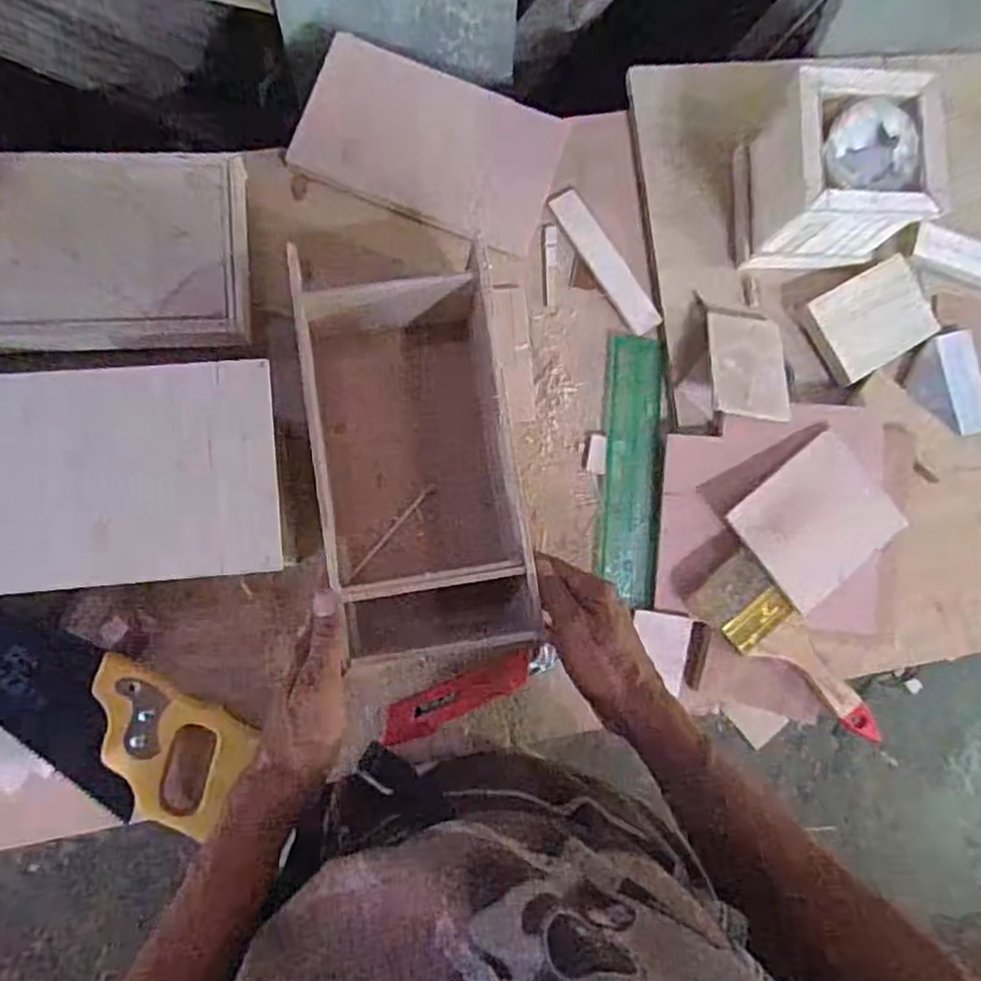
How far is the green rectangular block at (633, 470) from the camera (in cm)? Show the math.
Edges: (638, 335), (623, 599)
Physical size across the view ≈ 22.7 cm
Size in the image = √((638 - 623)² + (599 - 335)²) = 264 px
Focal length ≈ 710 px
Distance from the camera = focal length × physical size / size in the image = 710 × 22.7 / 264 = 61.0 cm
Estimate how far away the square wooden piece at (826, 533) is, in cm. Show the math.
Edges: (768, 575), (881, 477)
Physical size across the view ≈ 12.2 cm
Size in the image = √((881 - 768)² + (575 - 477)²) = 150 px
Distance from the camera = focal length × physical size / size in the image = 710 × 12.2 / 150 = 57.7 cm
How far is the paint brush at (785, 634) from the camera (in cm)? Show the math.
Edges: (727, 558), (878, 744)
Physical size across the view ≈ 19.4 cm
Size in the image = √((878 - 727)² + (744 - 558)²) = 240 px
Distance from the camera = focal length × physical size / size in the image = 710 × 19.4 / 240 = 57.4 cm
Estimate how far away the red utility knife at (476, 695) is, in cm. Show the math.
Edges: (378, 739), (553, 651)
Physical size across the view ≈ 15.8 cm
Size in the image = √((553 - 378)² + (739 - 651)²) = 196 px
Distance from the camera = focal length × physical size / size in the image = 710 × 15.8 / 196 = 57.2 cm
